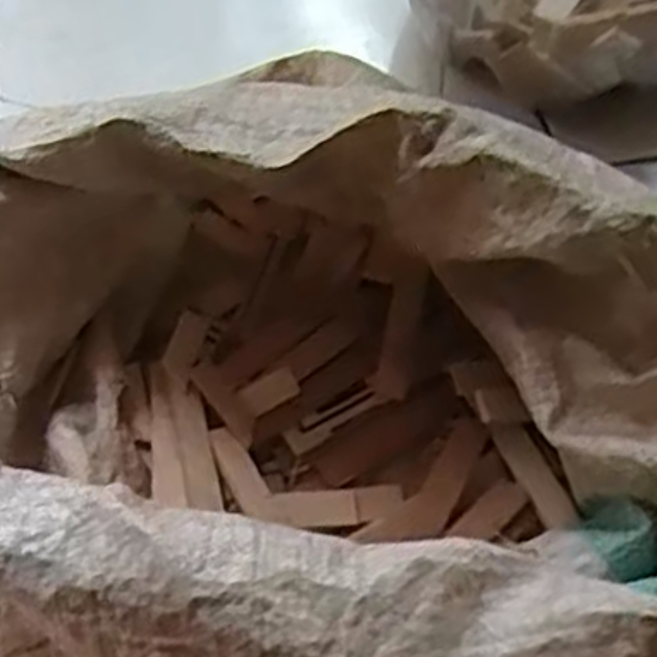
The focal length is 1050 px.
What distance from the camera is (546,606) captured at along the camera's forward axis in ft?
1.520

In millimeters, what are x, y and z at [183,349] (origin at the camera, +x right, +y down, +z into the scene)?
(-84, 12, 605)

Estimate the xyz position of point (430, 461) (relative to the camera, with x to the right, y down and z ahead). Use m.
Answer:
(0.054, 0.071, 0.613)

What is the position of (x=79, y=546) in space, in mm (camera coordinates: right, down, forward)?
(-109, 94, 467)

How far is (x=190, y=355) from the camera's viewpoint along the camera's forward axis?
605 millimetres

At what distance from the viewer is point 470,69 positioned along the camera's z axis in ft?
2.558

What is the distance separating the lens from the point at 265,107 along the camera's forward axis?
1.835ft

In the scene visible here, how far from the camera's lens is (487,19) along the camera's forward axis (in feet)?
2.356

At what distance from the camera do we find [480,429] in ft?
2.002

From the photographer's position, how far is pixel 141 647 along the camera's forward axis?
0.464 m

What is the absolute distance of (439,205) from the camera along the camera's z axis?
535 millimetres

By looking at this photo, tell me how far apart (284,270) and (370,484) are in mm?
146

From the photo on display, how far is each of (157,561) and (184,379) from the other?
0.157 meters

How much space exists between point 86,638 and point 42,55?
1.648ft

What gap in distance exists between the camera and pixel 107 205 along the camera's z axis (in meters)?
0.603

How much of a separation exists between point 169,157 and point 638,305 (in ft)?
0.789

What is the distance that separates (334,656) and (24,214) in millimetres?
270
